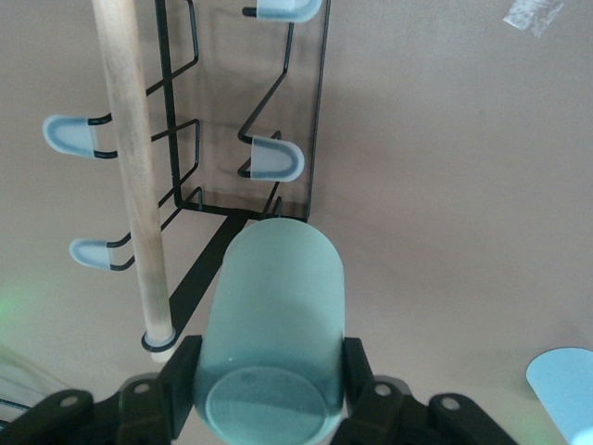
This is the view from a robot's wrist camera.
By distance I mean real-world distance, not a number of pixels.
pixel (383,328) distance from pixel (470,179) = 19.1 cm
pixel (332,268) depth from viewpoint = 17.3 cm
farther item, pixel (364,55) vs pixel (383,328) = pixel (383,328)
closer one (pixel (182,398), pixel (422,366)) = pixel (182,398)
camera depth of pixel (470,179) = 30.7 cm
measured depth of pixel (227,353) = 12.4 cm
